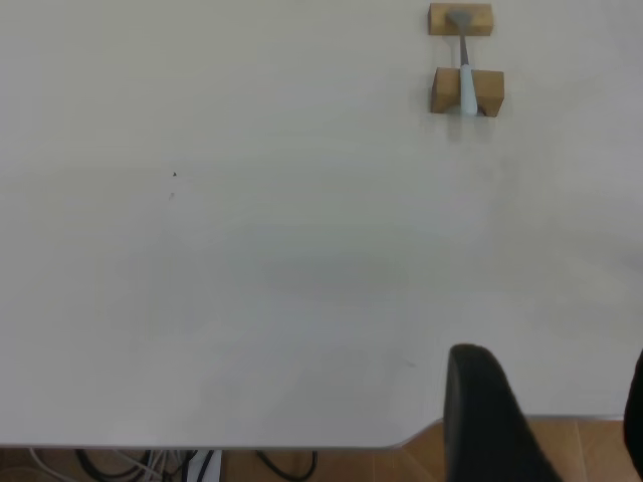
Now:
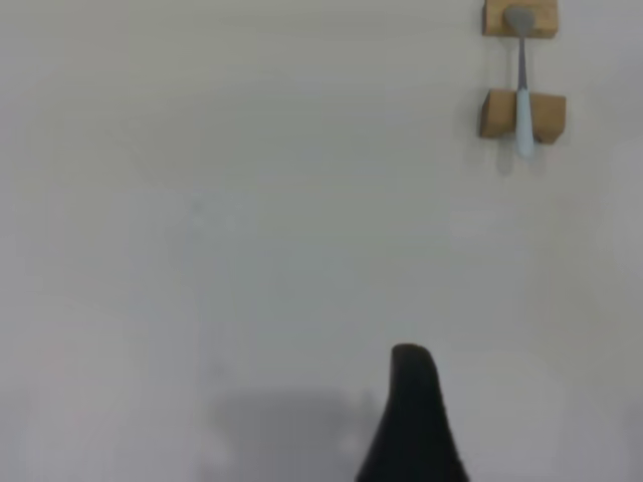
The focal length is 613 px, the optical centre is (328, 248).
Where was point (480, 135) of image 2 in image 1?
[431, 110]
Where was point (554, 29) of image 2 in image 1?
[490, 26]
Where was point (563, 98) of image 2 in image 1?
[501, 73]
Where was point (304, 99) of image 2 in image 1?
[273, 86]
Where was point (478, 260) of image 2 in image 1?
[436, 212]
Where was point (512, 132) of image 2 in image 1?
[459, 101]
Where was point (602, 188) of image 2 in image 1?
[542, 150]
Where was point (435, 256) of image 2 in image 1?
[396, 210]
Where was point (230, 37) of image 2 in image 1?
[206, 40]
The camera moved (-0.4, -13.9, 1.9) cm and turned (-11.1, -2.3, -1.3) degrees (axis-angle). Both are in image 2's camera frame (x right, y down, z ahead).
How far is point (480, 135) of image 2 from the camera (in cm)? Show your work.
Same point in image 1: (431, 110)
Lens distortion: small
With the camera's turn undone = (431, 110) rotated by (11.1, 2.3, 1.3) degrees = (469, -21)
Parallax in y = -21 - 135 = -156 px
Pixels from centre = -21 - 248 = -269 px
Depth = (focal length · move down - pixels from centre · move ahead) / parallax = (613 · (-13.9) - (-269) · 1.9) / (-156) = (-8520.7 - (-511.1)) / (-156) = -8009.6 / (-156) = 51.3 cm
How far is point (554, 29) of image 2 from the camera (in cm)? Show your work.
Same point in image 1: (490, 26)
Lens distortion: small
With the camera's turn undone = (490, 26) rotated by (11.1, 2.3, 1.3) degrees = (541, -120)
Parallax in y = -120 - 29 = -149 px
Pixels from centre = -120 - 248 = -368 px
Depth = (focal length · move down - pixels from centre · move ahead) / parallax = (613 · (-13.9) - (-368) · 1.9) / (-149) = (-8520.7 - (-699.2)) / (-149) = -7821.5 / (-149) = 52.5 cm
